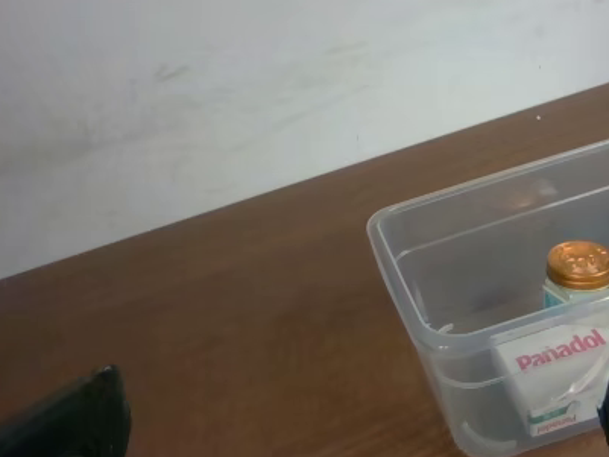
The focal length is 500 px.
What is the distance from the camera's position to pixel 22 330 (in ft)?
1.685

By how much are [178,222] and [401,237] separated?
40.3 cm

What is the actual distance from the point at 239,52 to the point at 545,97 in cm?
40.9

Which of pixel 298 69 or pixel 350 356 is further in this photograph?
pixel 298 69

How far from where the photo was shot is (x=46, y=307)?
0.539 meters

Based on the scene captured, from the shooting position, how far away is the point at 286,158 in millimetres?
619

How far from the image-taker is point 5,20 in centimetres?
51.8

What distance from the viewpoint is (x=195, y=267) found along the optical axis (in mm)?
521

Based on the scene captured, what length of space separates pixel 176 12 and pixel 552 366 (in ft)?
1.633

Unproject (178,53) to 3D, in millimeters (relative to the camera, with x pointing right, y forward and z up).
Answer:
(-135, 551, 190)

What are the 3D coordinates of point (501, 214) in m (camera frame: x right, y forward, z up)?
(0.123, 0.294, 0.008)

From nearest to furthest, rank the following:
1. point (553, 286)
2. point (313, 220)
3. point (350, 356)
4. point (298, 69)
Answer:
point (553, 286)
point (350, 356)
point (313, 220)
point (298, 69)

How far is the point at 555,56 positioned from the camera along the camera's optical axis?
0.611 meters

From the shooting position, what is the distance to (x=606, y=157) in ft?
0.939

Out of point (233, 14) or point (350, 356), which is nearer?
point (350, 356)

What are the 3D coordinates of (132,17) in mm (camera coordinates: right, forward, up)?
(-176, 530, 219)

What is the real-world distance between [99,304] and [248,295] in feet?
0.536

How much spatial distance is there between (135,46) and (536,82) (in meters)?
0.495

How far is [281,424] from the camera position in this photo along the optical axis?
316 mm

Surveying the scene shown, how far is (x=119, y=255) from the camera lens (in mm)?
593

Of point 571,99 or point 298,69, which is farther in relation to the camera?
point 571,99

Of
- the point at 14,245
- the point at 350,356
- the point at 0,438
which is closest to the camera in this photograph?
the point at 0,438

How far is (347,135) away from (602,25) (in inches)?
14.77
